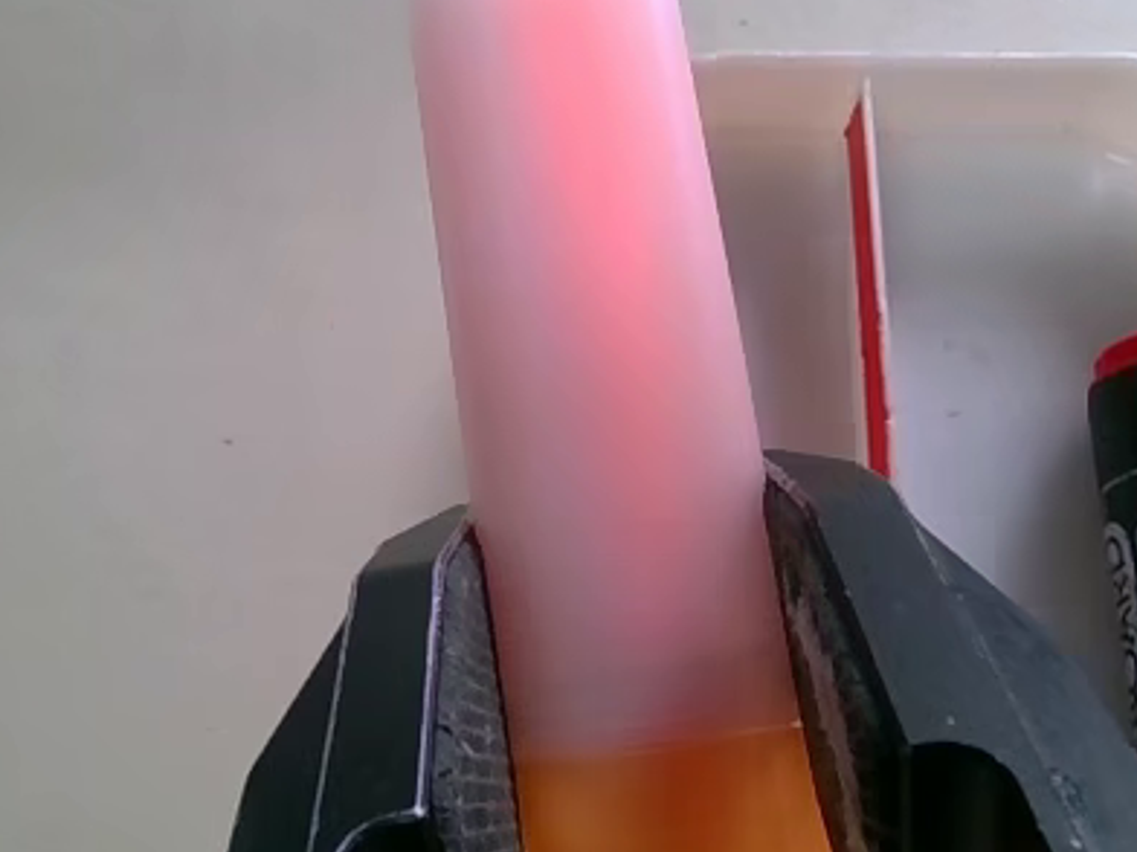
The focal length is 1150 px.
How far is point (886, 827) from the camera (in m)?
0.06
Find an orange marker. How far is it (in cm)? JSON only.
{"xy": [677, 838], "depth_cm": 8.7}
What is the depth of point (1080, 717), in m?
0.06
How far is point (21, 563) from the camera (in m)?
0.15
